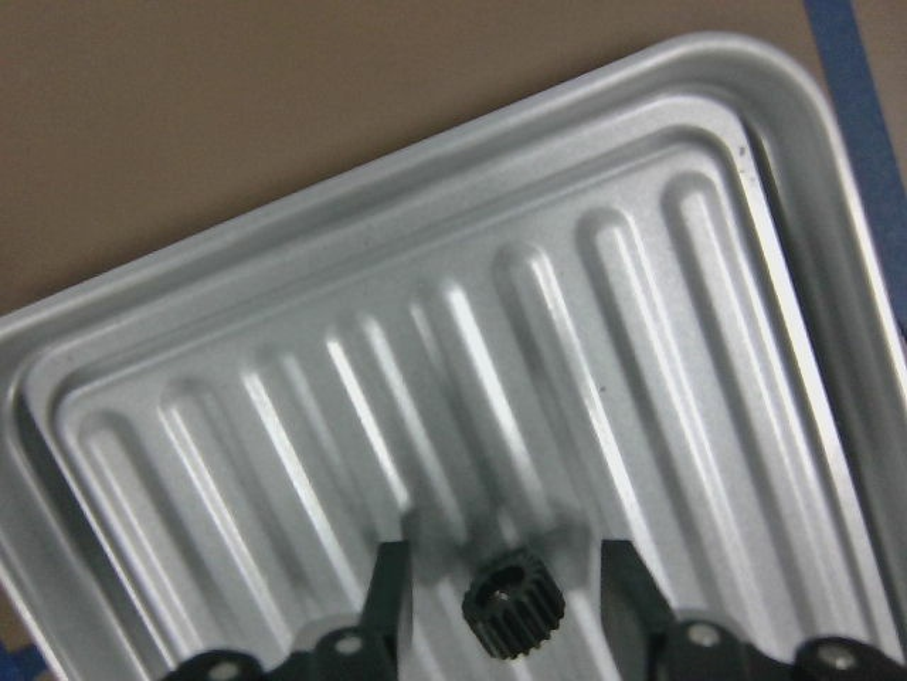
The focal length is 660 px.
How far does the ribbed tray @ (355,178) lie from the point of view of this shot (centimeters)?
13.4 cm
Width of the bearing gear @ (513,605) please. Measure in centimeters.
2.1 cm
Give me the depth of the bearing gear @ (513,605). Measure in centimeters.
14.1 cm
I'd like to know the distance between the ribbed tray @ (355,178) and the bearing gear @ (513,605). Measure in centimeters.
9.6 cm
